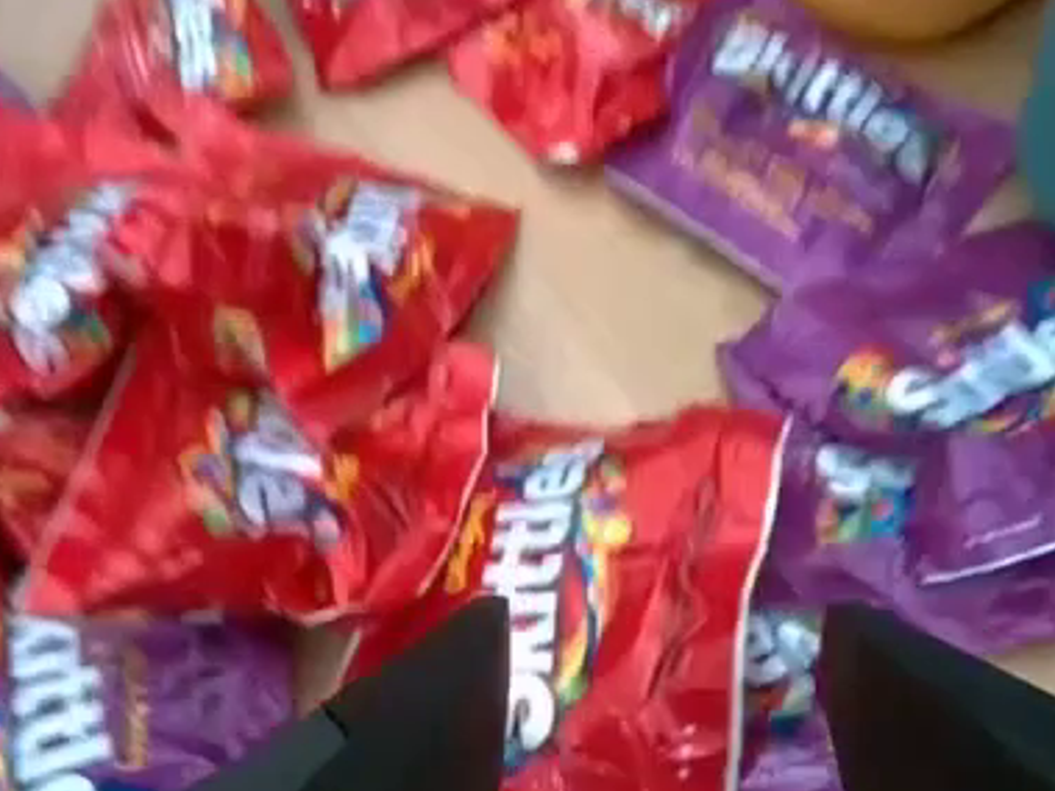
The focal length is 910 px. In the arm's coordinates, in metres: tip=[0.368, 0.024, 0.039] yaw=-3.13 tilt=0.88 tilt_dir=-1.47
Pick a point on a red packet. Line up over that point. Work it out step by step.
Red packet: pixel (613, 619)
Going straight down, the gripper lands at: (679, 670)
Offset right in the picture: about -0.009 m
Offset up in the picture: about 0.008 m
Picture right, in the arm's axes = (cos(yaw), sin(yaw)) = (cos(-3.13), sin(-3.13)) = (-1.000, -0.012)
Picture up, in the arm's axes = (-sin(yaw), cos(yaw)) = (0.012, -1.000)
Move = offset right * picture right + offset up * picture up = -0.009 * (-1.000, -0.012) + 0.008 * (0.012, -1.000) = (0.009, -0.008) m
New position = tip + move = (0.368, 0.024) + (0.009, -0.008) = (0.377, 0.016) m
Distance to move = sqrt(0.009^2 + (-0.008)^2) = 0.012 m
Lined up already (within 0.02 m)? 0.012 < 0.02, so yes
